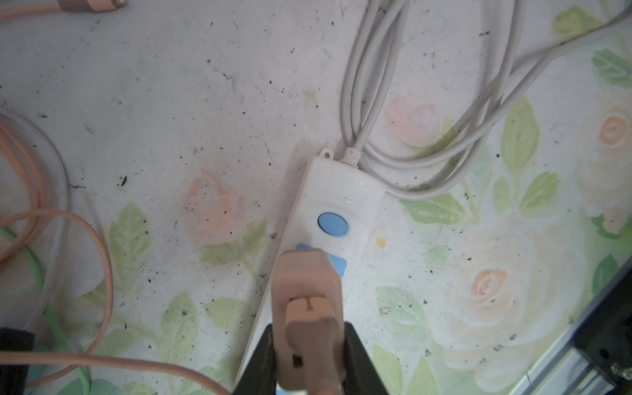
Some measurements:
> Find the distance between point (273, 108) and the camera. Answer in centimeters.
It's roughly 15.8 centimeters from the lens.
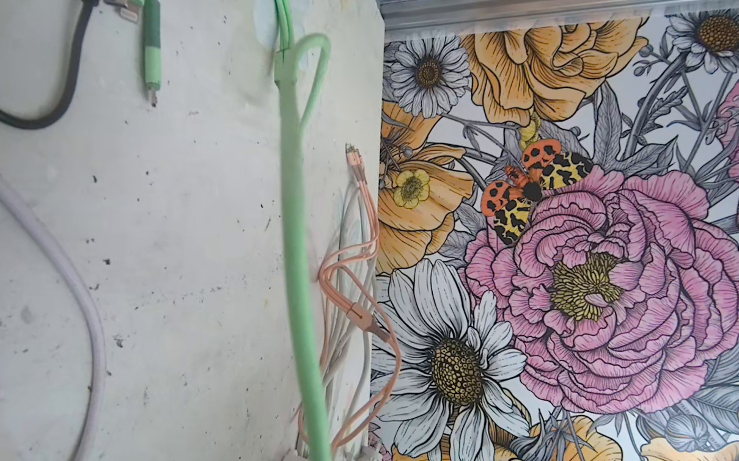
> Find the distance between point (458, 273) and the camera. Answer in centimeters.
It's roughly 67.5 centimeters from the lens.
